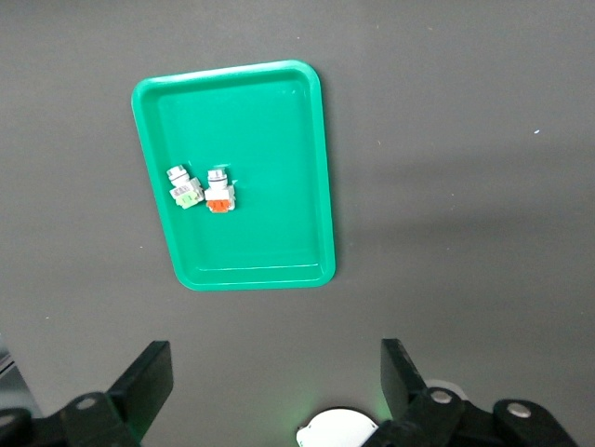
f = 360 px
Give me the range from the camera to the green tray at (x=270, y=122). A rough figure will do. approx. 51 cm
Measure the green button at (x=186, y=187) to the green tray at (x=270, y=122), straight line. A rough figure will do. approx. 16 cm
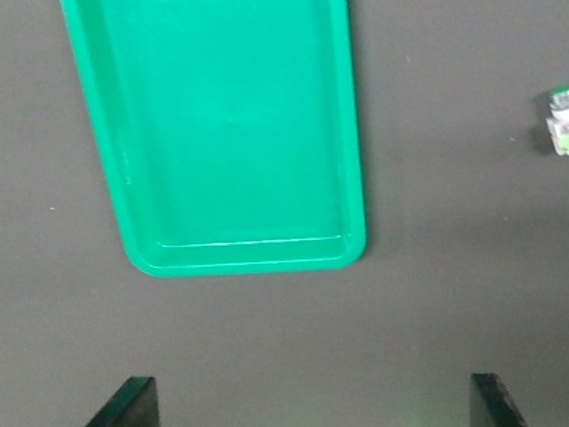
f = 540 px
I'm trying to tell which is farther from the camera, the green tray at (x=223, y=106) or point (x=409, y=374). point (x=409, y=374)
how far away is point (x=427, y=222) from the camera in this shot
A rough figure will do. approx. 57 cm
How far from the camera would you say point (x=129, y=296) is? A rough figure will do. approx. 67 cm
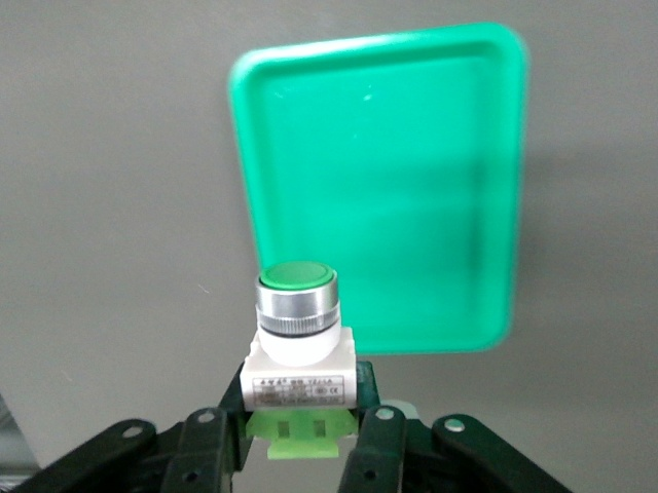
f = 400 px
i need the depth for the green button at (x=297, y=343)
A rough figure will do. approx. 13 cm
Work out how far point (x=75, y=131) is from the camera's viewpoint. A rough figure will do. approx. 43 cm
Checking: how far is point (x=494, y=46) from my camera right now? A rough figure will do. approx. 34 cm
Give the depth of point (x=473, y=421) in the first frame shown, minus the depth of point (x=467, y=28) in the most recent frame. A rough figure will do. -24 cm
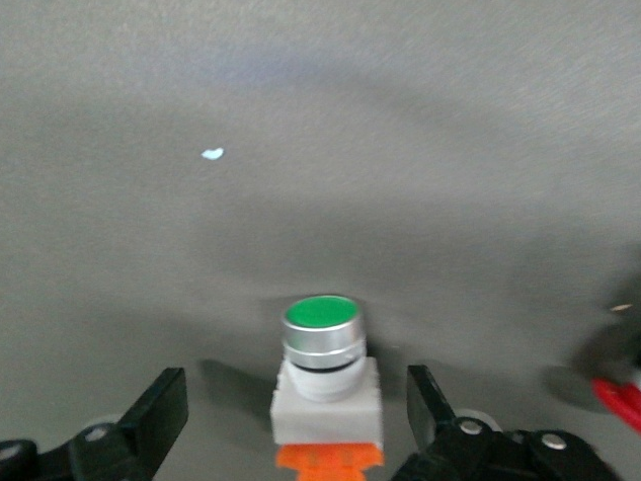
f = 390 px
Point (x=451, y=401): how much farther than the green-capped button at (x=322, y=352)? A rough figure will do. approx. 4 cm
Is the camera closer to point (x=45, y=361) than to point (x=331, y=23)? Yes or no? no
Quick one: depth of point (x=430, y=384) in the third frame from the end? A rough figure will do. approx. 65 cm
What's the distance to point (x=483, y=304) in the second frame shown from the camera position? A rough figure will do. approx. 60 cm
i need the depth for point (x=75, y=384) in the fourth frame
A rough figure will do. approx. 16 cm
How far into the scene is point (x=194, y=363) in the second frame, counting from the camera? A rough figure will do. approx. 69 cm
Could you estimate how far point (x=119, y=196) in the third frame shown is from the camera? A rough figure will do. approx. 45 cm
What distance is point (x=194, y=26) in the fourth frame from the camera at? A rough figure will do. approx. 12 cm
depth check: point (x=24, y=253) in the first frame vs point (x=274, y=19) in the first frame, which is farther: point (x=24, y=253) in the first frame
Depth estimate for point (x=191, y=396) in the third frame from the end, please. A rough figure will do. approx. 71 cm
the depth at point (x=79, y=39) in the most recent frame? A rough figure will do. approx. 13 cm
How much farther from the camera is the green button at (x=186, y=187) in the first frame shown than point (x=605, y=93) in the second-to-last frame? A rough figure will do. 17 cm
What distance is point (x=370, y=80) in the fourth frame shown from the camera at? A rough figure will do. approx. 12 cm
